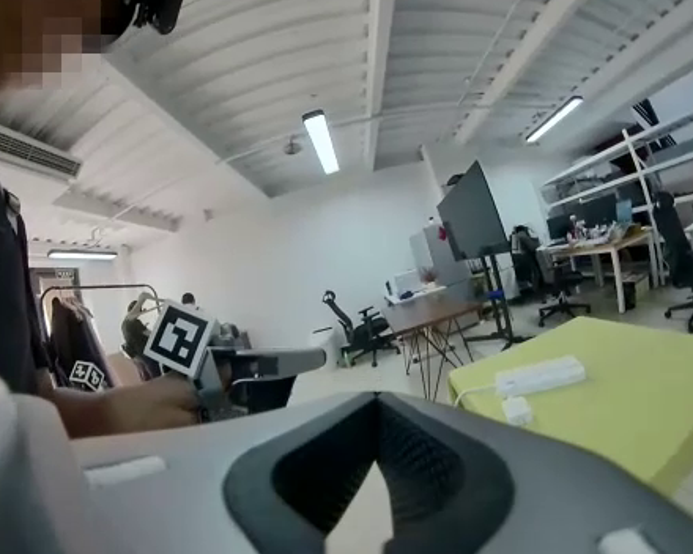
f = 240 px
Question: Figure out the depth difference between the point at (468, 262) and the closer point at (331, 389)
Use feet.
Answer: The depth of the point at (468, 262) minus the depth of the point at (331, 389) comes out to 1.8 ft.

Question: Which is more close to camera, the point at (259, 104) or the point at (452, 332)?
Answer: Measured from the camera, the closer of the point at (259, 104) and the point at (452, 332) is the point at (259, 104).

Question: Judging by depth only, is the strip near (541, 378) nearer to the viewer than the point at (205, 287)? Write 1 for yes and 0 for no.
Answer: 1

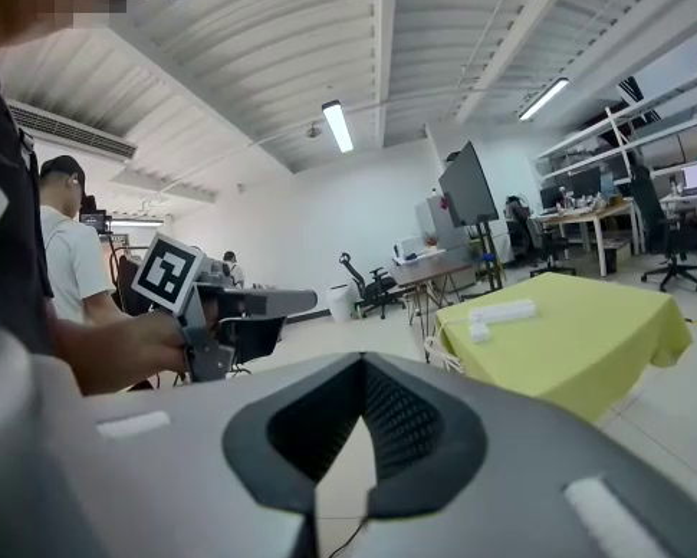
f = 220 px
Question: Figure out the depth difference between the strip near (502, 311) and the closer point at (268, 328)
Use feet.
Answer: The depth of the strip near (502, 311) minus the depth of the point at (268, 328) comes out to 1.1 ft.

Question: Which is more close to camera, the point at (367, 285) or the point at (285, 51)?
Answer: Measured from the camera, the closer of the point at (367, 285) and the point at (285, 51) is the point at (285, 51).

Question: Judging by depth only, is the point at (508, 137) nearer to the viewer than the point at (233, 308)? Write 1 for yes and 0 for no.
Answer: 0

